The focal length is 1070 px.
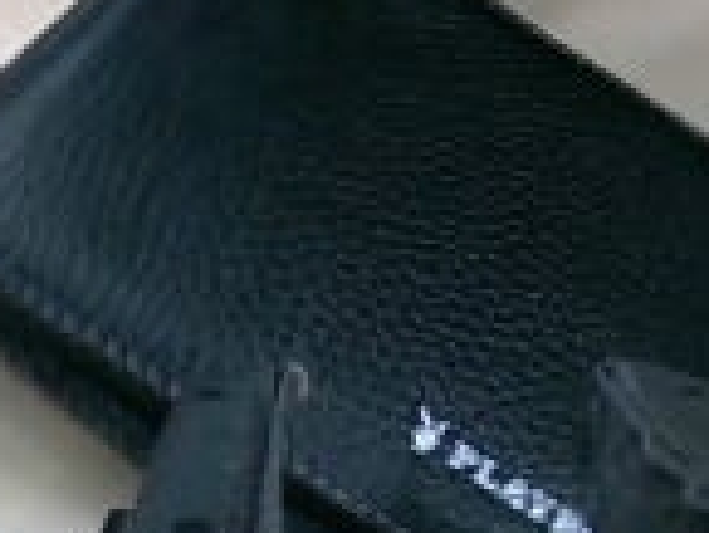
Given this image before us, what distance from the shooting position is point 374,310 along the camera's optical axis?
0.466 ft

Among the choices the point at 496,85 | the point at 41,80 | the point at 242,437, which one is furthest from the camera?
the point at 496,85

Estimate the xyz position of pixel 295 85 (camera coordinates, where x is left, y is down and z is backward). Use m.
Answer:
(0.008, -0.026, -0.156)

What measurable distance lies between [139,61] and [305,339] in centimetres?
4.6

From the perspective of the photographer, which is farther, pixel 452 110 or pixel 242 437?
pixel 452 110

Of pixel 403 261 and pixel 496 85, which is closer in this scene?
pixel 403 261

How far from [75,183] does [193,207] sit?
1.5 cm

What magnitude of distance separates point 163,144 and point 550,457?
0.217 ft

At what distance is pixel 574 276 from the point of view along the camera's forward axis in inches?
6.08

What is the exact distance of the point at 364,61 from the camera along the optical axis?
16.2cm

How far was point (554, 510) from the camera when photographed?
13.3 centimetres

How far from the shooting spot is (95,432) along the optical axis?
134 millimetres

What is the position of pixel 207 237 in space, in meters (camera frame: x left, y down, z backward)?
(0.019, -0.004, -0.141)

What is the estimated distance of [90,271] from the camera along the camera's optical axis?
13.4 cm

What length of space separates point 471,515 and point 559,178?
0.189ft

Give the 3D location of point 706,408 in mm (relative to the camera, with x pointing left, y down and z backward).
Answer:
(-30, 12, -90)

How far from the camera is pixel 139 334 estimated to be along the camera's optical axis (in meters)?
0.131

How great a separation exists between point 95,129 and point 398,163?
4.3cm

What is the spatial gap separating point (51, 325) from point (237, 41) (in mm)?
52

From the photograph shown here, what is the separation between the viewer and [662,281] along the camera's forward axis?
0.160 meters

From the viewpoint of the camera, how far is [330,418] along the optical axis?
132mm

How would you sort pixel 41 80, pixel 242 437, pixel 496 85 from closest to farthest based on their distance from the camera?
pixel 242 437, pixel 41 80, pixel 496 85
